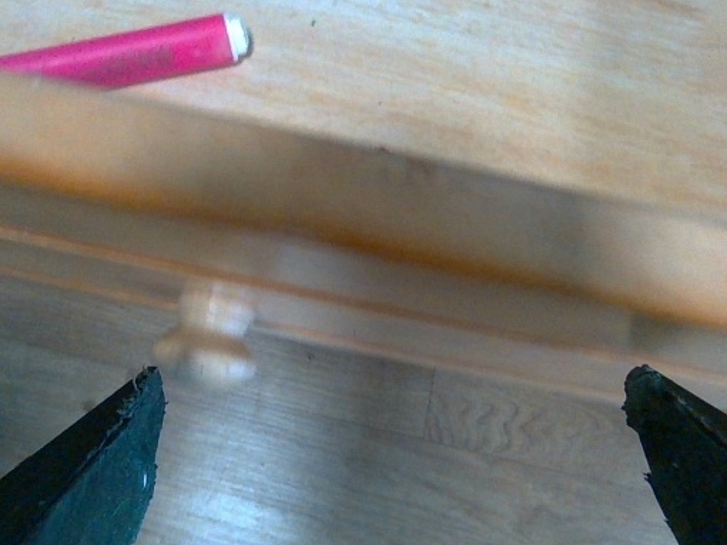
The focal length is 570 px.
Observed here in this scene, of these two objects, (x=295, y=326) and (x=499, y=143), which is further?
(x=499, y=143)

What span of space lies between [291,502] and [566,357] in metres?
0.366

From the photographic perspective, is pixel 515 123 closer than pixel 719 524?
No

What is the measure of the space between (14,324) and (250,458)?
220mm

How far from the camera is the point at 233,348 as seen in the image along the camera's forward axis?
0.411ft

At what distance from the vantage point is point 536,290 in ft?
0.238

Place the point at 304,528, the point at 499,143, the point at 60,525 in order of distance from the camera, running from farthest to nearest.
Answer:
the point at 304,528, the point at 499,143, the point at 60,525

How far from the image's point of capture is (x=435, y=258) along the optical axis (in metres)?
0.069

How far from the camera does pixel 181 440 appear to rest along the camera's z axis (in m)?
0.439

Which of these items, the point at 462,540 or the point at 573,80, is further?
the point at 462,540

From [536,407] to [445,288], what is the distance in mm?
424

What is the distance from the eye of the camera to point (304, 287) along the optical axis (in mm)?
99

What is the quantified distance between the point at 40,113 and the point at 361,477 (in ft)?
1.374

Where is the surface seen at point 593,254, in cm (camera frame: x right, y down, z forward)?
(2.8, -0.2, 7.0)

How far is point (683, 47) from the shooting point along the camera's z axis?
0.200 m

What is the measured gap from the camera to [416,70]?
0.611 ft

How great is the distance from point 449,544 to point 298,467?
12.9 cm

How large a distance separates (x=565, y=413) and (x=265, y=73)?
39.4cm

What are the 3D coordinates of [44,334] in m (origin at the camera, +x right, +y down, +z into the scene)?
(-0.257, 0.050, 0.448)

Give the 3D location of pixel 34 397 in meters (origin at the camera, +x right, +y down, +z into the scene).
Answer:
(-0.258, 0.098, 0.436)

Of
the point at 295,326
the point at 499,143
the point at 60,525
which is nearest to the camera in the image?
the point at 60,525

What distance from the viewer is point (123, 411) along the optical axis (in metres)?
0.083

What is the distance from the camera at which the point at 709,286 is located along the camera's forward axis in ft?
0.232
